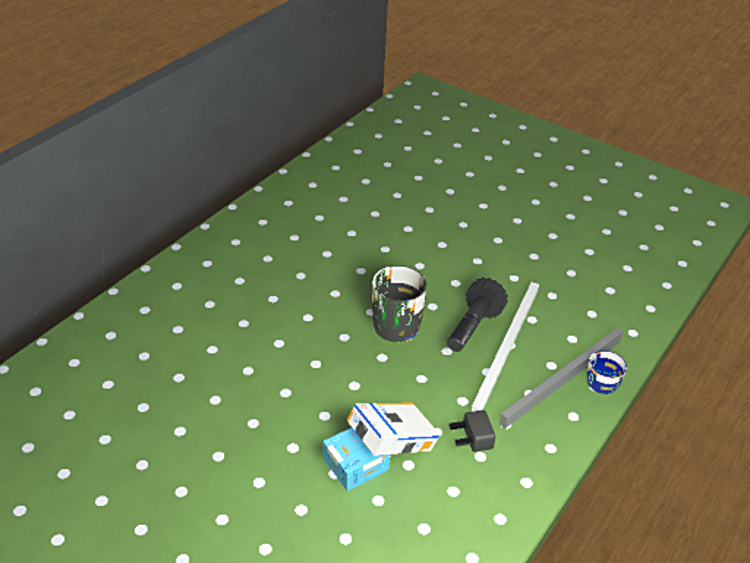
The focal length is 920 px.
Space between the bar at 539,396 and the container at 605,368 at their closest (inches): 0.2
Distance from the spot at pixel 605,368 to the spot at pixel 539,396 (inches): 3.9
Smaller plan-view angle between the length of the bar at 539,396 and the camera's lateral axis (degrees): 42
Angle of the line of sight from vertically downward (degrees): 48
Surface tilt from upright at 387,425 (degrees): 61
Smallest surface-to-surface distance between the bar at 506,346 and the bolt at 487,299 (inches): 0.6
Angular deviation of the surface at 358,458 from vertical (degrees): 89
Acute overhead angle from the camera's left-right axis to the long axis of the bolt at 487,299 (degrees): 61
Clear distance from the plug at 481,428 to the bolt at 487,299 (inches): 3.5
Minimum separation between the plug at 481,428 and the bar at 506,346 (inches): 0.3
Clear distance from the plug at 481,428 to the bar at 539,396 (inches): 0.7
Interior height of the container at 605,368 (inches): 1.0
